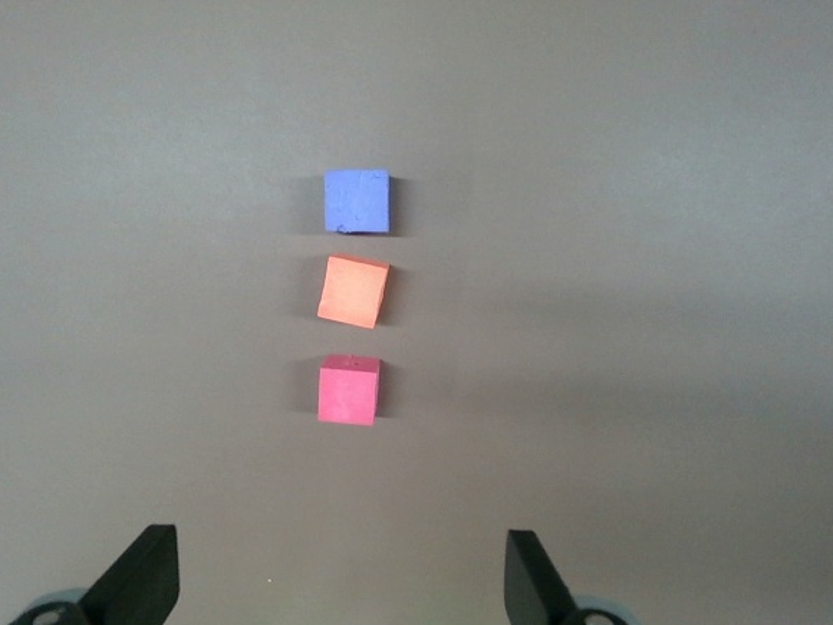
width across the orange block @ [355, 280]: 60 millimeters
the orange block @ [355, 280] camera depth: 564 millimeters
